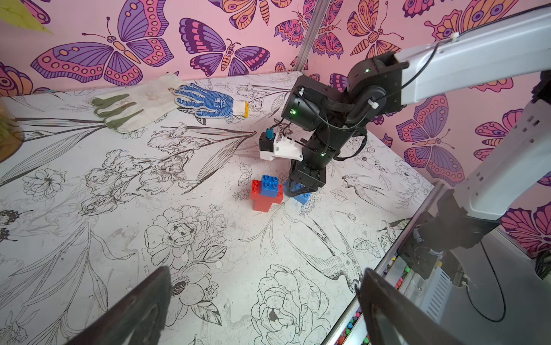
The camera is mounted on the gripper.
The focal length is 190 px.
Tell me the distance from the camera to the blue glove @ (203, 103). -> roughly 57.6 cm
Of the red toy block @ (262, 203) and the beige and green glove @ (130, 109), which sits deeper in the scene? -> the beige and green glove
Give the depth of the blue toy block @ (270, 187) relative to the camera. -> roughly 36.1 cm
